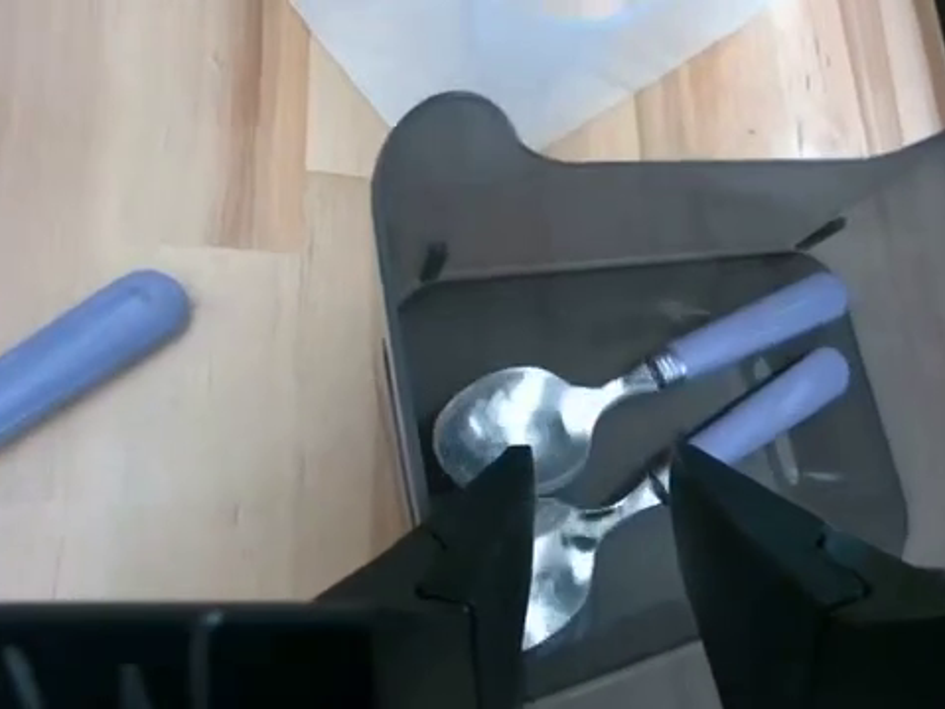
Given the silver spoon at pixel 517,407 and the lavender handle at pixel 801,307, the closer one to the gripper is the silver spoon.
